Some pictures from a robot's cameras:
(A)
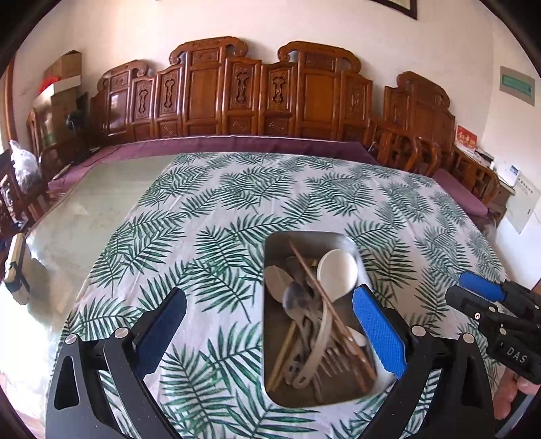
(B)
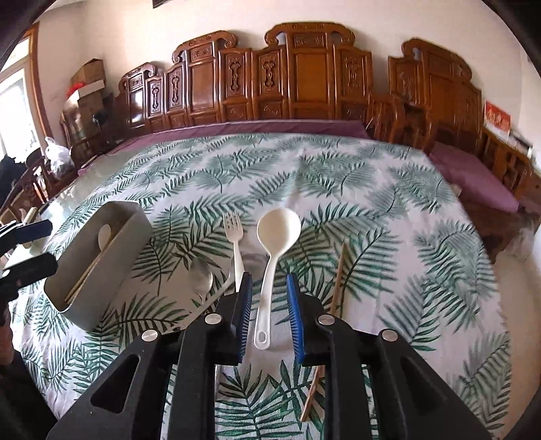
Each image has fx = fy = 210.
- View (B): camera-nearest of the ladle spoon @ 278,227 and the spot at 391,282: spot at 391,282
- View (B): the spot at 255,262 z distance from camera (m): 0.243
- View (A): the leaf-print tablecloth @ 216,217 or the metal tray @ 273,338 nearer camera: metal tray
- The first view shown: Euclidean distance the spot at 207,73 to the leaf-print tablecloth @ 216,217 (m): 1.139
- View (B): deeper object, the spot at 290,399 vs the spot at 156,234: spot at 156,234
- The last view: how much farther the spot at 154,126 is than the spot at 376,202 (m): 1.015
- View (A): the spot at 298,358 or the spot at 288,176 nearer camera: spot at 298,358
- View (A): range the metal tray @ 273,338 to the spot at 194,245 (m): 0.191
